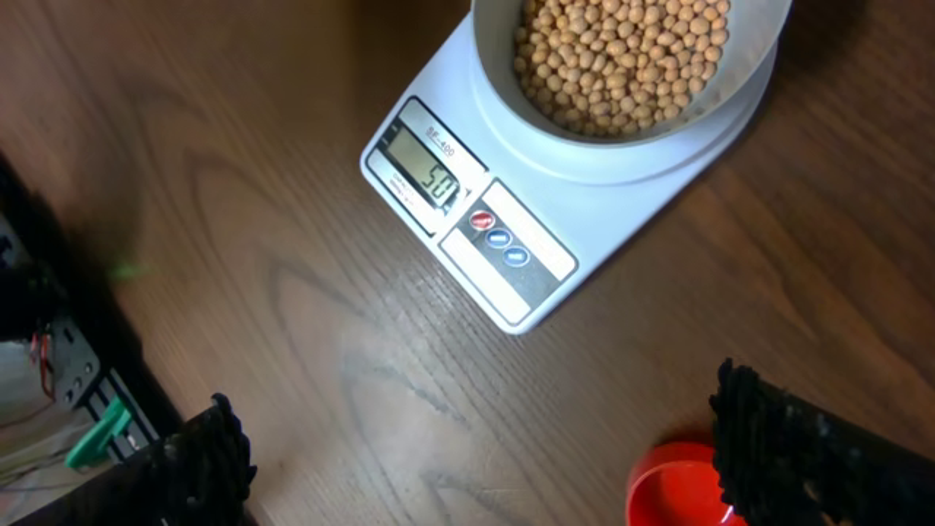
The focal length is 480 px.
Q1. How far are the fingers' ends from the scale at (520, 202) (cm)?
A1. 18.4 centimetres.

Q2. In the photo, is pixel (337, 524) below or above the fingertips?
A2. Below.

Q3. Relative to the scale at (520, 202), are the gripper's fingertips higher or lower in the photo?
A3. Lower.

